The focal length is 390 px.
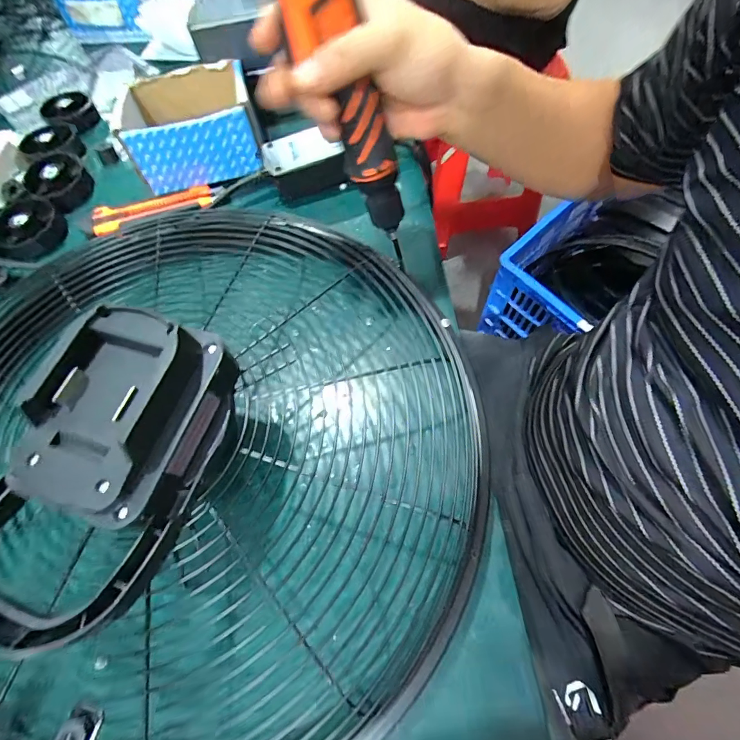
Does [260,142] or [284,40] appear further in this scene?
[260,142]

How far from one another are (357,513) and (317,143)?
366 millimetres

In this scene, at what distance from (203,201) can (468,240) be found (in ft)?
3.237

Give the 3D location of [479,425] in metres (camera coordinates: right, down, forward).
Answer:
(0.088, 0.044, 0.309)

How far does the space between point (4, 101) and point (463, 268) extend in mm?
1137

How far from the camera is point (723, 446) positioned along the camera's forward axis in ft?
0.792

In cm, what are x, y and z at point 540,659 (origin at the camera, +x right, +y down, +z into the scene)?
(16.0, 27.1, 36.2)

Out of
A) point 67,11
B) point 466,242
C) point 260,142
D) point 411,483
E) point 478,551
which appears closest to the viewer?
point 478,551

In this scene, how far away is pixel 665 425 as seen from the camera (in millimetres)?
266

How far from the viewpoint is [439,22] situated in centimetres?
23.7

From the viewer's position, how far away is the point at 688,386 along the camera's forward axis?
0.255 metres

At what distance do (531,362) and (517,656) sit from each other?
0.301 metres

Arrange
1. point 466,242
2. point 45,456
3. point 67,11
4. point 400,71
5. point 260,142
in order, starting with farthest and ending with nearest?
point 466,242
point 67,11
point 260,142
point 400,71
point 45,456

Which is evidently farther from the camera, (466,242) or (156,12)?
(466,242)

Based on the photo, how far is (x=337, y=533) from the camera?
28.9 cm

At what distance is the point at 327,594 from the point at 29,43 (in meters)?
0.920

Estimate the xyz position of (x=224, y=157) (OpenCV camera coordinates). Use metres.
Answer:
(-0.156, -0.228, 0.415)

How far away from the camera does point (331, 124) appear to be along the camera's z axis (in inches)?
10.38

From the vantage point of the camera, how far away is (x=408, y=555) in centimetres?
27.8

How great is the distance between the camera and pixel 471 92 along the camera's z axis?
27.2 cm

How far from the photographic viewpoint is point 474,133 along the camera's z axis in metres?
0.301

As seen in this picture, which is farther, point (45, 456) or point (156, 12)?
point (156, 12)

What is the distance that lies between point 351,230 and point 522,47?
60.6 centimetres
